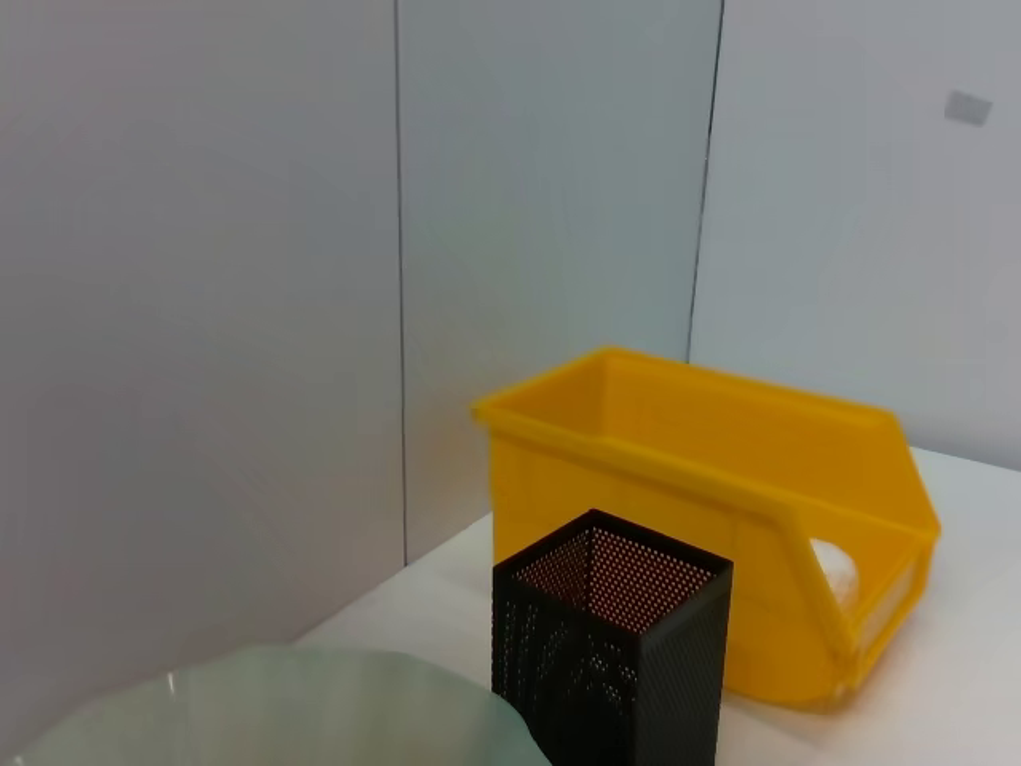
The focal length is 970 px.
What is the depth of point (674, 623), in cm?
36.6
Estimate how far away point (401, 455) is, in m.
0.583
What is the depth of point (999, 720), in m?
0.482
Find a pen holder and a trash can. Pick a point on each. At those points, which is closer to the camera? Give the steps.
Pen holder: pixel (614, 655), depth ≈ 36.0 cm
Trash can: pixel (702, 481), depth ≈ 45.8 cm
Comparison: 36.0 < 45.8
Closer to the camera: pen holder
